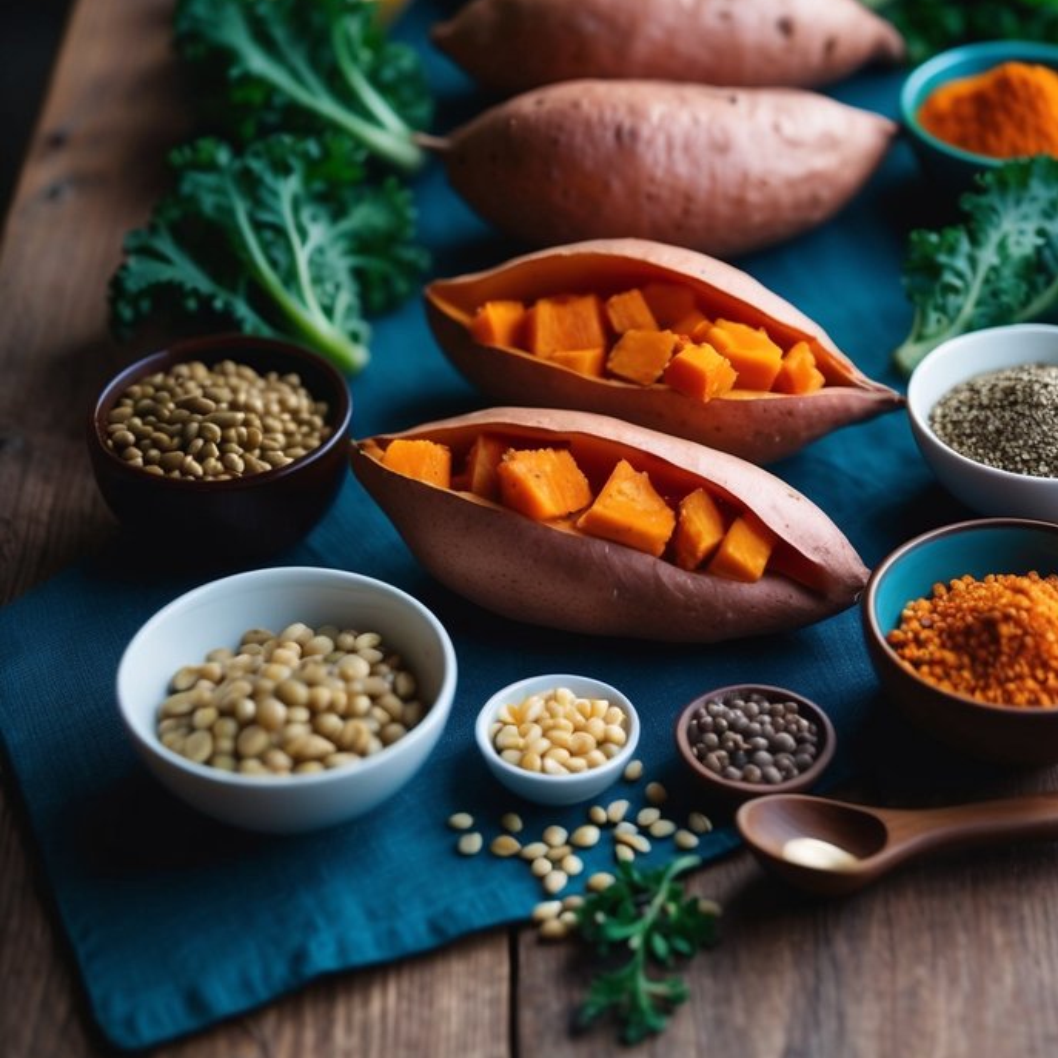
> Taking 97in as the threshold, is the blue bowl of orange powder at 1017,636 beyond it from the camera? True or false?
false
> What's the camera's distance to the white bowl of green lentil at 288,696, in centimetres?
100cm
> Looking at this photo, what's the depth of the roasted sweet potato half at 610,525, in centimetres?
105cm
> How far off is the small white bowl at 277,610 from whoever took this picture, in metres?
1.05m
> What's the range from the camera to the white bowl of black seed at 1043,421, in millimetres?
1120mm
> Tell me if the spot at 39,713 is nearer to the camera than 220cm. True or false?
true
